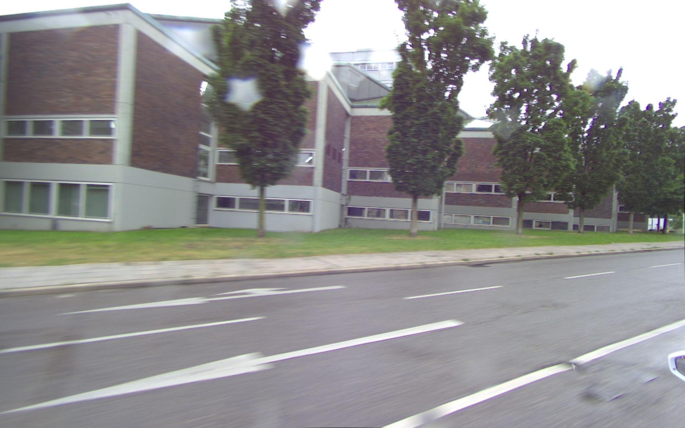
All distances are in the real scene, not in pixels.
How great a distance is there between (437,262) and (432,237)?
19.9 feet

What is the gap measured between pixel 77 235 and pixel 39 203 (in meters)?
8.51

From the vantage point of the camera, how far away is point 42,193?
17.0 m

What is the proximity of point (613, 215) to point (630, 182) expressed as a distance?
49.2 feet

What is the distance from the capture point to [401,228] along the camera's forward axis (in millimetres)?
23075

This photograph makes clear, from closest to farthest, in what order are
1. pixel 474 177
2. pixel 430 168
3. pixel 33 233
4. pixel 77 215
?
pixel 33 233
pixel 77 215
pixel 430 168
pixel 474 177

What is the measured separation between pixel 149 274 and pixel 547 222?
39885 millimetres

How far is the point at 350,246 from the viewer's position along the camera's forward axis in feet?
42.9

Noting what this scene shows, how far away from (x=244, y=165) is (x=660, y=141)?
140ft

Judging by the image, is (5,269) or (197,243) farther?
(197,243)

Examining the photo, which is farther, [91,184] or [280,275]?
[91,184]

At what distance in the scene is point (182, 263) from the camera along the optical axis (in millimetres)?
8874

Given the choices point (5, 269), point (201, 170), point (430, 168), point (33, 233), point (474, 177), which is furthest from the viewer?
point (474, 177)

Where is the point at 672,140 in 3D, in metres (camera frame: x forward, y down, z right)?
(40.18, -8.34, 37.44)

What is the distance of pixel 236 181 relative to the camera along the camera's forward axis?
879 inches

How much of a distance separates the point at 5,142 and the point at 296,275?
18.3m

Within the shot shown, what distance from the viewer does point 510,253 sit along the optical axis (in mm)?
14027

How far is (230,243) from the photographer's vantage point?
40.4ft

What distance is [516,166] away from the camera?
24980 mm

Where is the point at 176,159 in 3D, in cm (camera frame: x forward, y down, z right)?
(1945, -301, -933)

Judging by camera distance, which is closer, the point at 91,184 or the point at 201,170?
the point at 91,184

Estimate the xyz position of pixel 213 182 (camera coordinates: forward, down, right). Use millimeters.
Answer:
(22652, -2149, -8454)

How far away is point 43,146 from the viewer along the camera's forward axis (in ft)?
54.6
